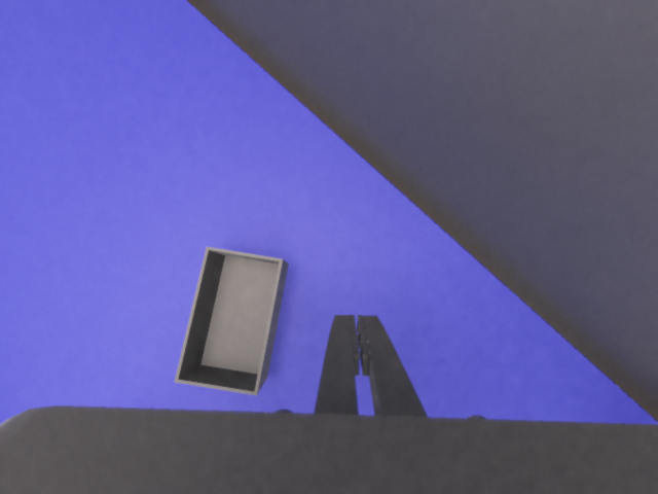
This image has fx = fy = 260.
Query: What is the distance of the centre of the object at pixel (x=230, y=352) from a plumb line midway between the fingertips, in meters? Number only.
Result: 0.077
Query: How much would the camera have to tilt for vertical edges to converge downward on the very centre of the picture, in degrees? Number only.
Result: 9
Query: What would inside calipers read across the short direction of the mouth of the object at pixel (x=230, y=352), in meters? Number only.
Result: 0.051
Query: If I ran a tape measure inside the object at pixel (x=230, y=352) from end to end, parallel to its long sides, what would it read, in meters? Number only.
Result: 0.088
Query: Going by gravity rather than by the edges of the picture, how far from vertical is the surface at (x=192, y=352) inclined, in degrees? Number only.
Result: 0
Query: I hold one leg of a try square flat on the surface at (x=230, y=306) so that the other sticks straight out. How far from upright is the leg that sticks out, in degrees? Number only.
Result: 0
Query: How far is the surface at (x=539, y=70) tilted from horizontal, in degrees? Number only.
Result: 90
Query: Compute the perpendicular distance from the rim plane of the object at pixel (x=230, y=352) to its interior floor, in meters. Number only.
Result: 0.034
